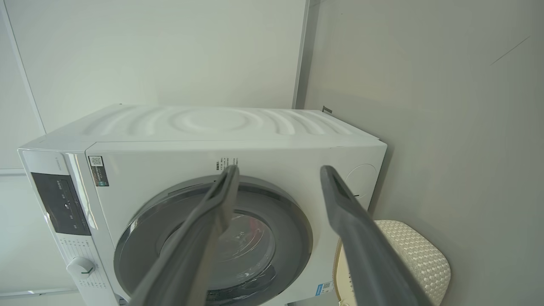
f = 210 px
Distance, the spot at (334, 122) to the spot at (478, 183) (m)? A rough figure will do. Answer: 0.36 meters
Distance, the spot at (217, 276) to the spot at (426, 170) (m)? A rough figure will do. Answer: 0.59 meters
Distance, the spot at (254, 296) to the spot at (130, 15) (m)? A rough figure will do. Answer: 1.01 meters
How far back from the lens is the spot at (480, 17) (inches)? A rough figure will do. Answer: 13 inches
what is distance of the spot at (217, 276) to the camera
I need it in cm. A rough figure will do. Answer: 58 centimeters
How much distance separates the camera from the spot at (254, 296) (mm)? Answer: 571 millimeters
